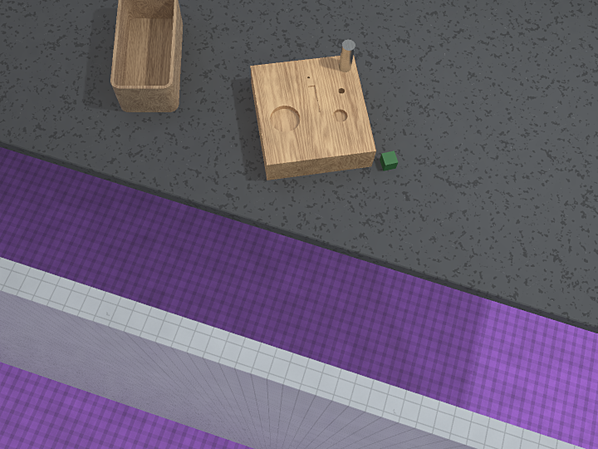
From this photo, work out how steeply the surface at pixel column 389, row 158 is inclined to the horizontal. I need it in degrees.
around 1°
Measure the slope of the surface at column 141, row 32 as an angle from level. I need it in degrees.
around 0°
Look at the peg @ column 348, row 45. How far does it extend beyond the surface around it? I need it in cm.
around 6 centimetres
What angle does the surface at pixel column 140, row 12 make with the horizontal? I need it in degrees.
around 90°
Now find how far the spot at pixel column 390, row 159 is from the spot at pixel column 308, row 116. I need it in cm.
around 16 centimetres
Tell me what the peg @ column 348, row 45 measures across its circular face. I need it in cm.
around 2 centimetres
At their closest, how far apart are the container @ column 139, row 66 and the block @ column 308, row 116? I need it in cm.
around 13 centimetres
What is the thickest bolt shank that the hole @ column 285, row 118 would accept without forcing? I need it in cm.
around 5 centimetres
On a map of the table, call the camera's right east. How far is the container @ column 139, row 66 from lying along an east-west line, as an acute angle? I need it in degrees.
around 89°
